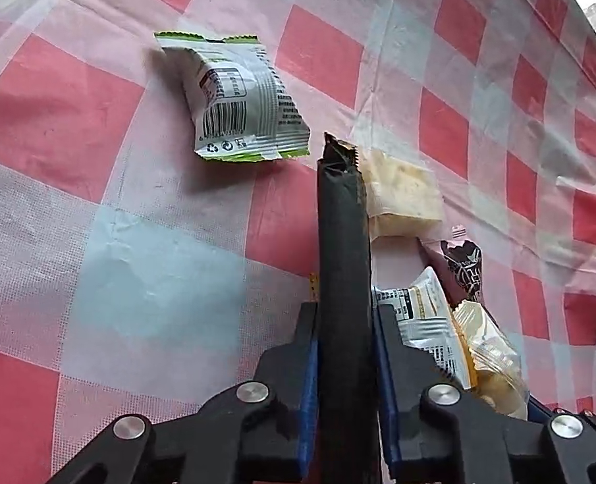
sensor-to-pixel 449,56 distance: 28.2 cm
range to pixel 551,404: 25.9 cm
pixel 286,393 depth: 8.4 cm
